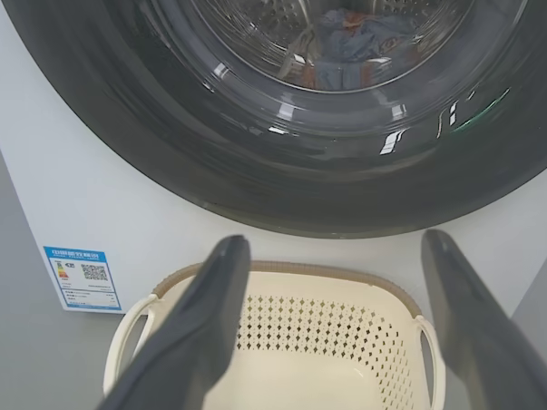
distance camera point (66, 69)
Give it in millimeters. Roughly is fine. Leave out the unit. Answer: 344
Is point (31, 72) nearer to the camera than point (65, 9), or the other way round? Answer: point (65, 9)
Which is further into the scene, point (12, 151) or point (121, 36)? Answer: point (12, 151)
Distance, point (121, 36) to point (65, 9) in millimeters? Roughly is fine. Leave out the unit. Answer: 39
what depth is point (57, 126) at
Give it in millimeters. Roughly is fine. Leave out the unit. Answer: 415
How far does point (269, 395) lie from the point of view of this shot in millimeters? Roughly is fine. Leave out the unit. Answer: 536
